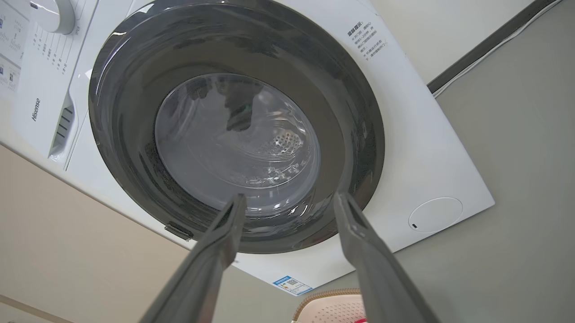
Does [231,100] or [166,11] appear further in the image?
[231,100]

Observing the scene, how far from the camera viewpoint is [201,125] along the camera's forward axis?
1.298 ft

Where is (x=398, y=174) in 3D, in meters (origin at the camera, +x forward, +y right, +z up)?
(0.404, 0.207, -0.022)

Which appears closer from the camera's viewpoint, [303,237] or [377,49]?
[377,49]

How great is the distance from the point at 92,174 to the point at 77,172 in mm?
35

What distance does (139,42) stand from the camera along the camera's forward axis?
26.4cm

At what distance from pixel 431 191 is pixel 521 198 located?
0.194 meters

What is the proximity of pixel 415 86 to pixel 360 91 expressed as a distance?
98 millimetres

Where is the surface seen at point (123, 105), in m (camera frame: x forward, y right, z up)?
(0.324, -0.248, 0.086)

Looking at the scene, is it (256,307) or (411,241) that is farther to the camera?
(256,307)

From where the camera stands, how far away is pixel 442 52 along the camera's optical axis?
1.923ft

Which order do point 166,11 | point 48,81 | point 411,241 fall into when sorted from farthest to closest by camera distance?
point 411,241, point 48,81, point 166,11

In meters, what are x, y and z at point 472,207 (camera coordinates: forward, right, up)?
(0.445, 0.386, -0.094)

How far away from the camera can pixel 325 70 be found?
27.0 centimetres

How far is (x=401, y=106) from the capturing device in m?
0.329

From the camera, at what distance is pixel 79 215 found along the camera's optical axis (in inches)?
34.04

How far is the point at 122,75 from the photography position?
0.293m

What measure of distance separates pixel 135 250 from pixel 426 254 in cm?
110.4

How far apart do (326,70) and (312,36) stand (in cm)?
4.2

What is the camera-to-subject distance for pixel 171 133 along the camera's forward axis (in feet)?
1.276

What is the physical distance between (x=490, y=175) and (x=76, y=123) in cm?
86.1

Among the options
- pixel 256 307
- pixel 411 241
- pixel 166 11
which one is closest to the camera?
pixel 166 11

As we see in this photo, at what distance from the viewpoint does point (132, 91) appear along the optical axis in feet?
1.020
